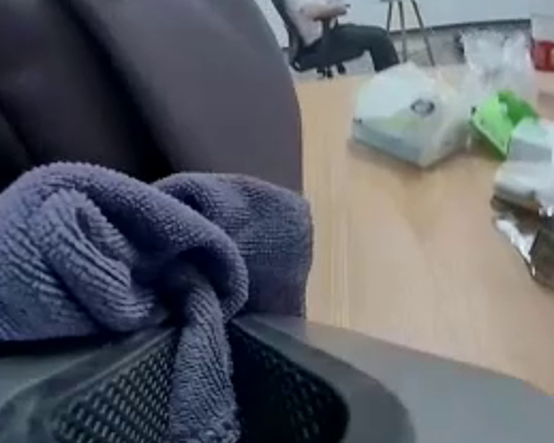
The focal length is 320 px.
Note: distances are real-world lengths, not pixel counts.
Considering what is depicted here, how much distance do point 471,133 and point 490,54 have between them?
0.15 m

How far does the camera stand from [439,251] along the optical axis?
0.966ft

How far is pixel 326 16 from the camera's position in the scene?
1949 mm

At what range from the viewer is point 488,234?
295 mm

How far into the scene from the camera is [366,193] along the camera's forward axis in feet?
1.22

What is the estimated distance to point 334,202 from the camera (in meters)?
0.37

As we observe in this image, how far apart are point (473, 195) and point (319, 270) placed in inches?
7.36

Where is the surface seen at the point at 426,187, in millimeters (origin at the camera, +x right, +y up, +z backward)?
(170, 34, -362)

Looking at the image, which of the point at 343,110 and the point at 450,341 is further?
the point at 343,110

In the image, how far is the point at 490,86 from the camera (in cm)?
42.6

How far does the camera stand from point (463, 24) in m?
3.59

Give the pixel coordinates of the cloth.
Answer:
(108, 238)

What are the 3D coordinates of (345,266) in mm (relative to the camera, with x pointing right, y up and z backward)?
(62, -41, -303)

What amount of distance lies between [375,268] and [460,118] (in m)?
0.22

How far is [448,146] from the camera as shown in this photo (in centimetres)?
38.4

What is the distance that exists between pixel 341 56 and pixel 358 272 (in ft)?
7.45
